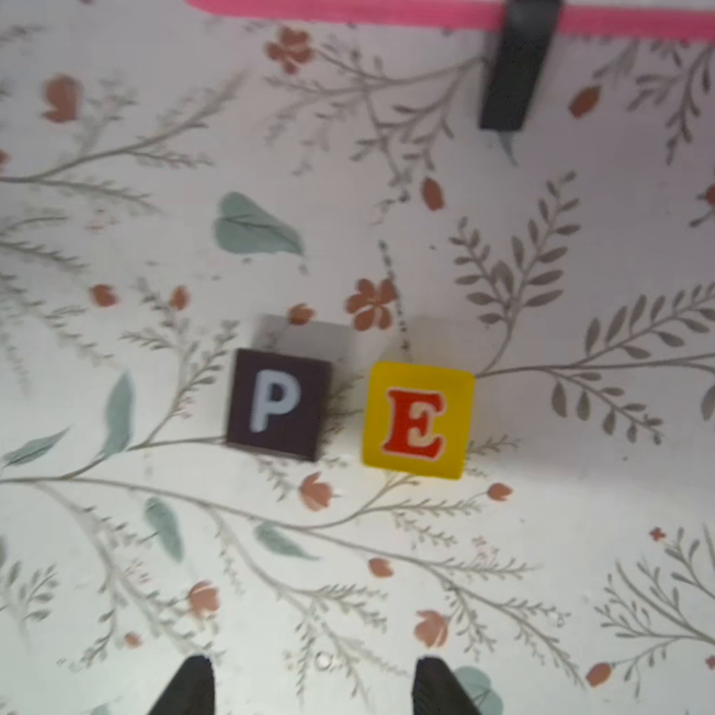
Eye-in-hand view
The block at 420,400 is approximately 2.9 cm in width.
